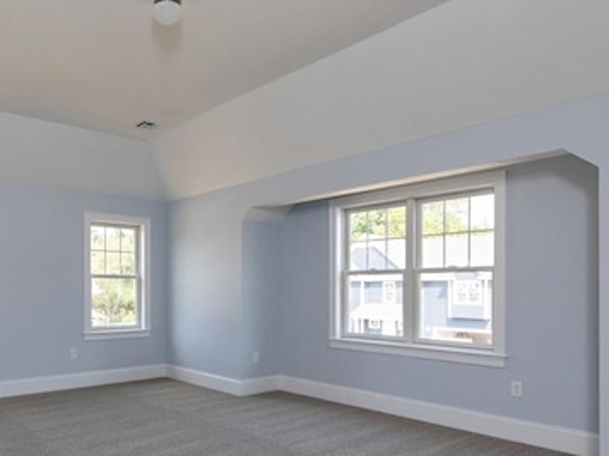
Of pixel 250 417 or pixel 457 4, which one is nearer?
pixel 457 4

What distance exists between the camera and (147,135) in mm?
5878

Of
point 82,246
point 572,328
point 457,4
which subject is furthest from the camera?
point 82,246

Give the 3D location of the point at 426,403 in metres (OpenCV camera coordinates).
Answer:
(1.07, 1.59, 4.83)

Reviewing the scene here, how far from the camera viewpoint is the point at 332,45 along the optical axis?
3915 millimetres

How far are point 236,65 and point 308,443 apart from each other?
2977 mm

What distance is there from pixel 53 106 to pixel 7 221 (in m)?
1.56

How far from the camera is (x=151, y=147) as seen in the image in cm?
616

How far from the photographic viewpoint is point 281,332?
20.3ft

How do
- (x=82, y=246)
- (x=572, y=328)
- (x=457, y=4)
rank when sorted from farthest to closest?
(x=82, y=246)
(x=572, y=328)
(x=457, y=4)

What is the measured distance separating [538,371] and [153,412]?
3.32m

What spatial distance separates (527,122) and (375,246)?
2030mm

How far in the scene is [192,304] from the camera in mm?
6428

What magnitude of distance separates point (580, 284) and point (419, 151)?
1.51 metres

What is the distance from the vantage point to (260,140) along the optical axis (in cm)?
519

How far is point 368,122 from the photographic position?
4.46 metres

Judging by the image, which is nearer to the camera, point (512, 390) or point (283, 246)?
point (512, 390)

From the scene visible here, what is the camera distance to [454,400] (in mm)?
4669

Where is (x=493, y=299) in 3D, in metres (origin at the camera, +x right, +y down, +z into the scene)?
(1.50, 0.60, 4.54)

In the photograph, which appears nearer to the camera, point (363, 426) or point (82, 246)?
point (363, 426)

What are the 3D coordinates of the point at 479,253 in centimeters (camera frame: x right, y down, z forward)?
(144, 24, 473)

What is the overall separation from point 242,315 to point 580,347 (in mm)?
3195

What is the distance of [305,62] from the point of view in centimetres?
417
